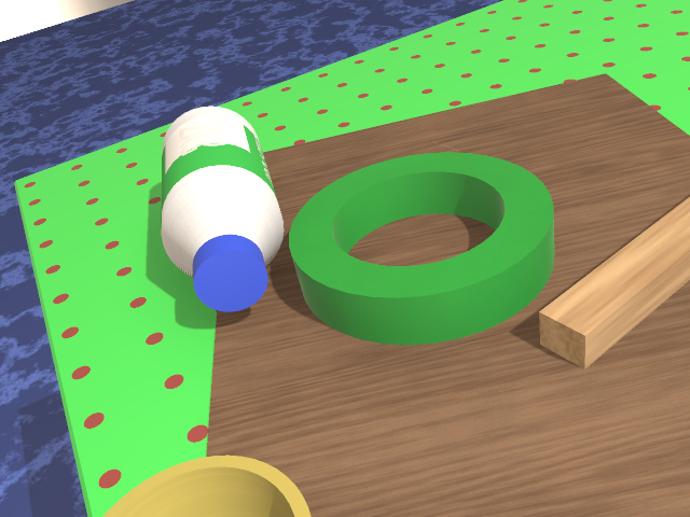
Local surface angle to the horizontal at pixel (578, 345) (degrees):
90°
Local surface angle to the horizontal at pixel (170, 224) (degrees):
60°
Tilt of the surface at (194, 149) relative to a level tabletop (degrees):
7°
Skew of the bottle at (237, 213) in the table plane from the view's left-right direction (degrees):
77°
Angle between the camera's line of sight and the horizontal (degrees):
34°
